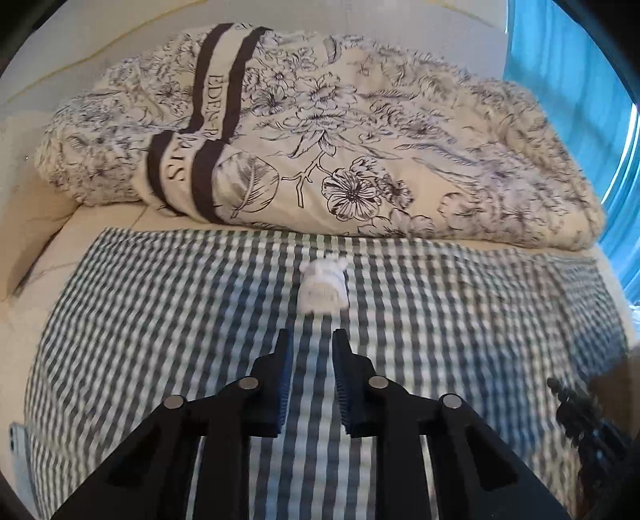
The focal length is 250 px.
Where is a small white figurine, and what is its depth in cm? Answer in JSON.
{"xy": [322, 288], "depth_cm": 23.8}
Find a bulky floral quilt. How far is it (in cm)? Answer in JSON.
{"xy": [320, 132], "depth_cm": 35.4}
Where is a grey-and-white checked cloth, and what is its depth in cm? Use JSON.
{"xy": [159, 312], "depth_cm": 24.8}
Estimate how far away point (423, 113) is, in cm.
36.6
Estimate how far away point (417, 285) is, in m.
0.272
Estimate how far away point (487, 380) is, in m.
0.193
